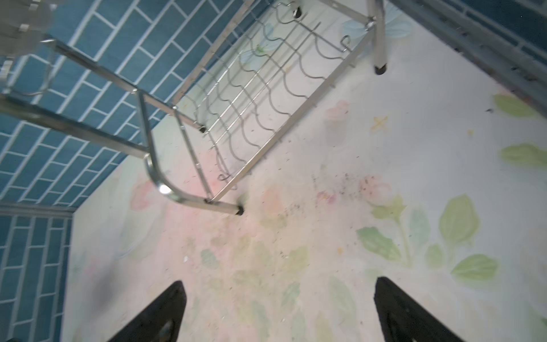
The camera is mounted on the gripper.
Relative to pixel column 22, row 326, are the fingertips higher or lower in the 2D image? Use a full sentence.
In the 2D image, the fingertips appear higher than pixel column 22, row 326.
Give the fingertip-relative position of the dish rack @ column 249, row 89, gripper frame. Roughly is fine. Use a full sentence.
My fingers reach the dish rack @ column 249, row 89 once I move 0.06 m to the left, 0.06 m up and 0.39 m forward.
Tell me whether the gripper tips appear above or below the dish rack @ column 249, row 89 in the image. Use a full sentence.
In the image, the gripper tips are below the dish rack @ column 249, row 89.
